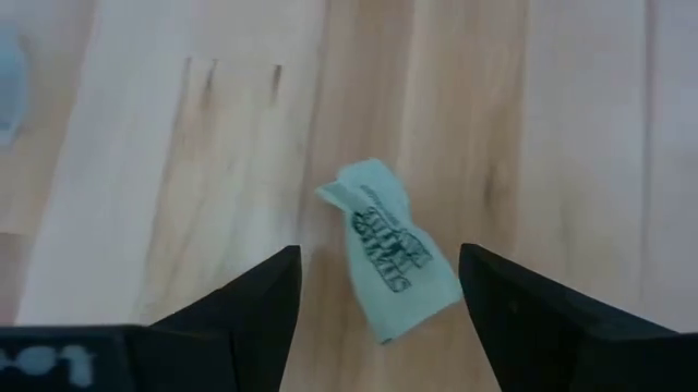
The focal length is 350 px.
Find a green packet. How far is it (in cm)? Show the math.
Position in the image: (406, 282)
Edges: (342, 168), (423, 319)
Size in pixels = √((423 − 342)² + (319 − 168)²) = 171 px
Physical size ≈ 6.1 cm
Depth = focal length × physical size / size in pixels = 350 × 6.1 / 171 = 12.5 cm
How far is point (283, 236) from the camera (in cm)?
13.5
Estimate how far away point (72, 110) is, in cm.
14.6
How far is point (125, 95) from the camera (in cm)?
14.7
